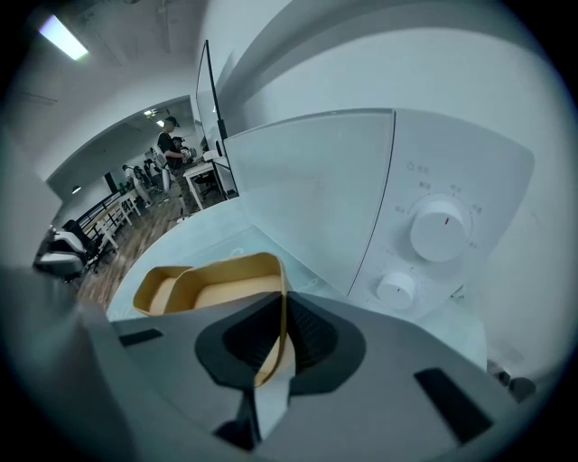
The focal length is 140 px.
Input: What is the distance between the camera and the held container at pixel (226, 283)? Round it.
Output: about 16 centimetres
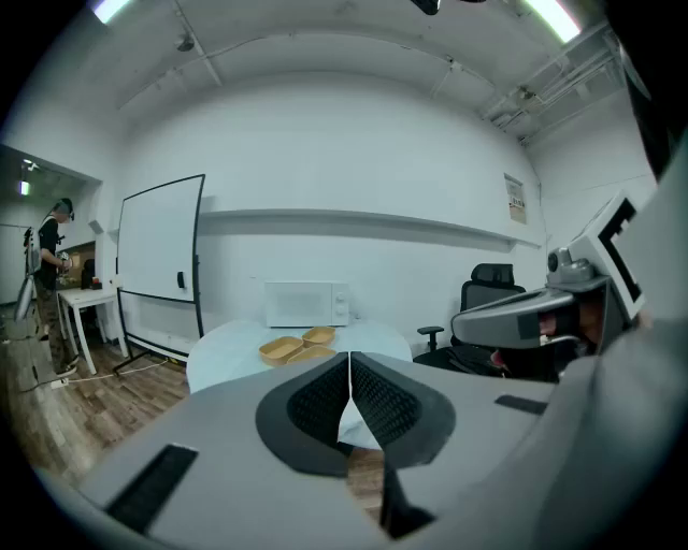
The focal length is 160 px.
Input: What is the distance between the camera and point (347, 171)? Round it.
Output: about 105 centimetres
